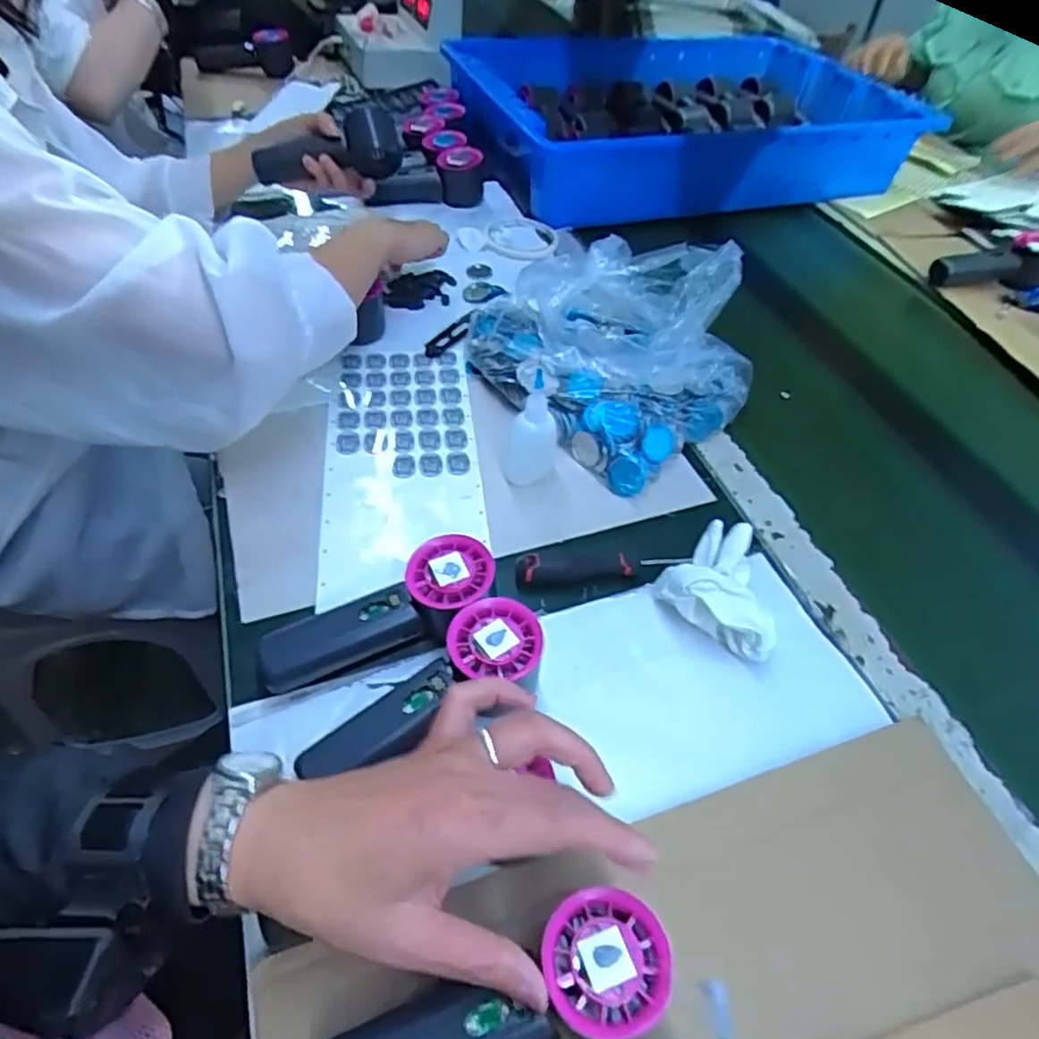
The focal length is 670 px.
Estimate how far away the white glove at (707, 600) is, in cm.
47.5
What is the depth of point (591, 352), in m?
0.565
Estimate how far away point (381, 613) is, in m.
0.412
